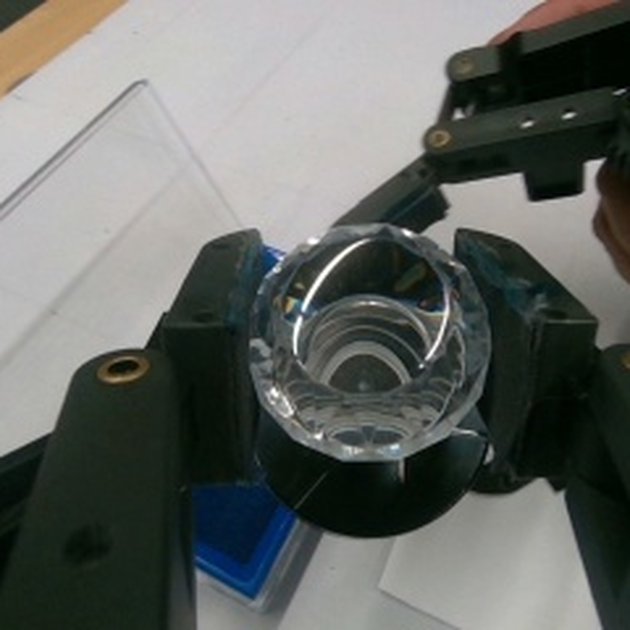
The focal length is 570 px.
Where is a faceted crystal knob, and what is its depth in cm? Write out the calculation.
Pixel: (368, 313)
Opposite edges: (370, 227), (370, 460)
Span in the image = 460 - 227 = 233 px
Physical span ~ 4.1 cm
Distance = focal length * physical span / span in the image = 570 * 4.1 / 233 = 10.0 cm
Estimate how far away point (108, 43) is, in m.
0.398
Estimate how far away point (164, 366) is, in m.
0.078
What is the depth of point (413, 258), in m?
0.101
